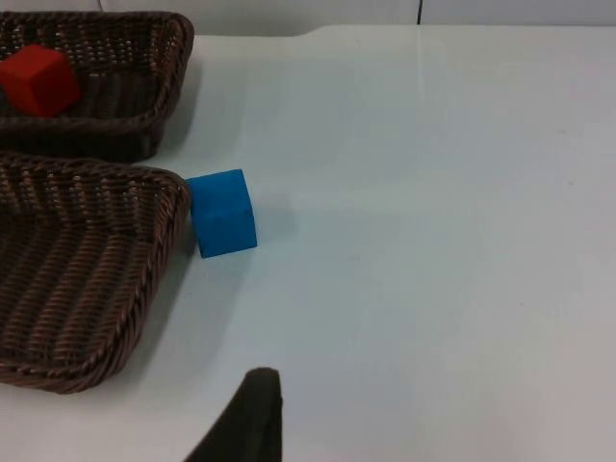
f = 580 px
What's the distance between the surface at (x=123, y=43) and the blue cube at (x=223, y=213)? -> Approximately 0.285 m.
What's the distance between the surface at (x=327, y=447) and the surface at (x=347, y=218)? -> Approximately 0.208 m.
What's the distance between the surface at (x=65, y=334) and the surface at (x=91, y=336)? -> Approximately 0.020 m.
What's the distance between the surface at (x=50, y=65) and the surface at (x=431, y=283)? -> Approximately 0.412 m.
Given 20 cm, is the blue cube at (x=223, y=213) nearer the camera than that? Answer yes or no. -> No.
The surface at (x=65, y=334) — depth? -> Approximately 0.436 m.
